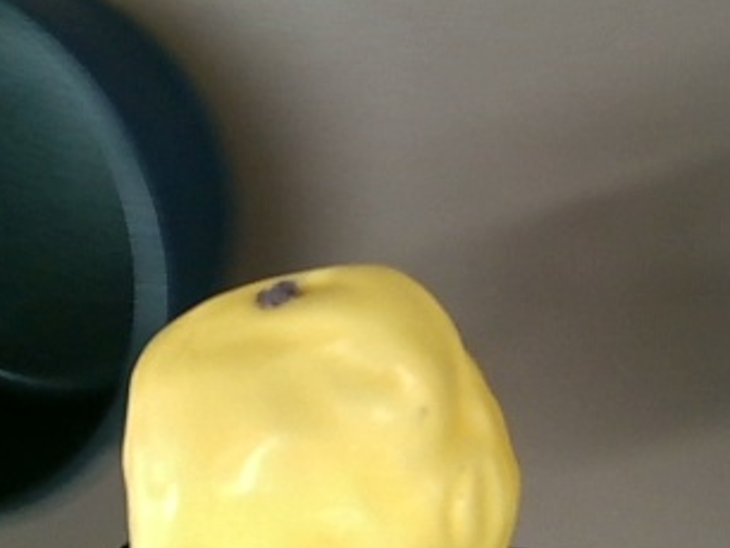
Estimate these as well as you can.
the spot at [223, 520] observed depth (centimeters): 13.1
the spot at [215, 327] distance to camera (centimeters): 14.1
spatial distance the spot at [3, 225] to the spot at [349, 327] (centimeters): 23.4
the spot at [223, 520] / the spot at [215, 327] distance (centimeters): 2.8
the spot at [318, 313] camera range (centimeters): 13.8
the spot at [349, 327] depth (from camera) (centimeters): 13.6
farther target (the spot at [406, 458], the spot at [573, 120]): spot at [573, 120]
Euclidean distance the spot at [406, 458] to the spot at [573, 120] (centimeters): 19.4
